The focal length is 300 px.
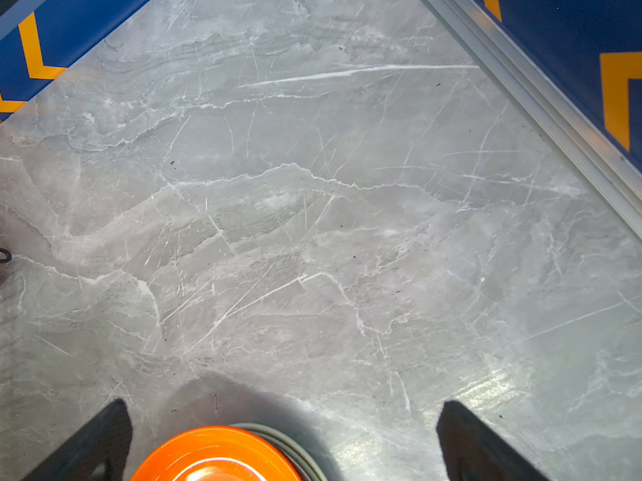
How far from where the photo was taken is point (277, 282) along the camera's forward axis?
0.277 metres

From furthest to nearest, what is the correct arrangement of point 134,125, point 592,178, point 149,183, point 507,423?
1. point 134,125
2. point 149,183
3. point 592,178
4. point 507,423

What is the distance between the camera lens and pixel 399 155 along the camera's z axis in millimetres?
281

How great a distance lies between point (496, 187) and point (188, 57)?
0.354 m

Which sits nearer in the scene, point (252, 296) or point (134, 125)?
point (252, 296)

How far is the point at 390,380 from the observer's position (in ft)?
0.805

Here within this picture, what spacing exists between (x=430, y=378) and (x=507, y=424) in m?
0.054

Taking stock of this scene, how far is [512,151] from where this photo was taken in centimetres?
26.5

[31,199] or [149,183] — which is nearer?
[149,183]

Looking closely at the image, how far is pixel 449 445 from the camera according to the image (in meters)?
0.095

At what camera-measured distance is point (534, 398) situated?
0.229m

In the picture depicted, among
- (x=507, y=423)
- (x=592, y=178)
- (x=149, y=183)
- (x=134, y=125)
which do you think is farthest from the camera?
(x=134, y=125)

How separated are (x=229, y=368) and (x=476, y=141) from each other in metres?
0.283

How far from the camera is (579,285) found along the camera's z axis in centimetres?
23.8

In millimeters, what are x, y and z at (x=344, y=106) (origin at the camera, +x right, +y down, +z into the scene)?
(21, -122, 301)

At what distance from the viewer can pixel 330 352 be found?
0.257 m

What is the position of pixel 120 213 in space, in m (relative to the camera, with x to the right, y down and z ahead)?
(-0.230, -0.029, 0.325)

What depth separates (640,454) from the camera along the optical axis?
0.703 feet

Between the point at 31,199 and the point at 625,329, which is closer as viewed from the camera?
the point at 625,329

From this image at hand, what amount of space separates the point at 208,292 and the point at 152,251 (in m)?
0.082

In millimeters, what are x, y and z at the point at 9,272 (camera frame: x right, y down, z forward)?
(-391, 38, 340)

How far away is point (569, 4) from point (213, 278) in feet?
1.216

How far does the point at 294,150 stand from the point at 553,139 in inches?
8.40
